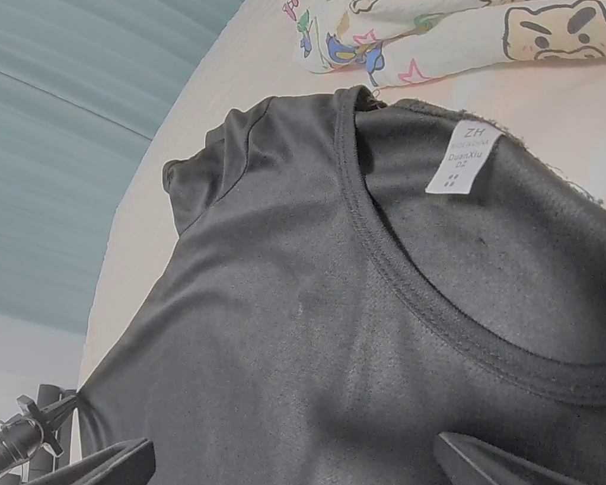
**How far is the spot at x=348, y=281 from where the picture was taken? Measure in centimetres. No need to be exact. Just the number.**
14

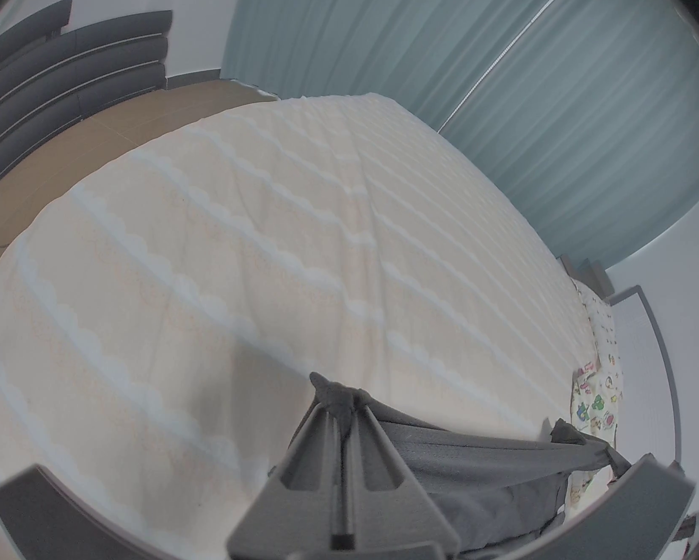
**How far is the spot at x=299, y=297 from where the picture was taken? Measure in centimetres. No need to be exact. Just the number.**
18

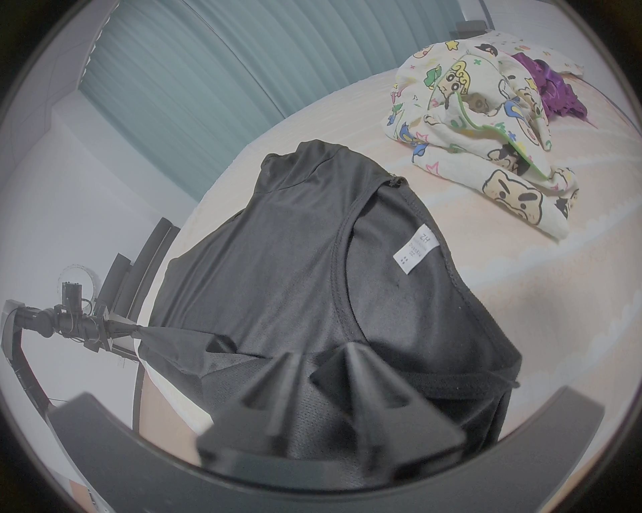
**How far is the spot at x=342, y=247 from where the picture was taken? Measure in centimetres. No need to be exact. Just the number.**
15

